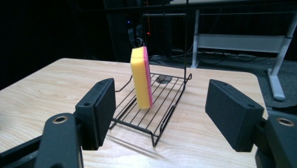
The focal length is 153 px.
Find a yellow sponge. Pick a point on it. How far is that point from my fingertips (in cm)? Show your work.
Where the fingertips would meet: pixel (160, 92), depth ≈ 11.2 cm
Yellow sponge: pixel (141, 79), depth ≈ 27.6 cm
Ahead = object depth − fingertip depth = 27.6 − 11.2 = 16.4 cm
Right of the fingertips ≈ -2.2 cm
Down from the fingertips ≈ -1.5 cm
Straight-line distance = √(ahead² + right² + down²) = √(16.4² + (-2.2)² + (-1.5)²) = 16.6 cm
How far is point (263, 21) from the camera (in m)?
1.538
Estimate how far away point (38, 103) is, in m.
0.443
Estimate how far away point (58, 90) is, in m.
0.493
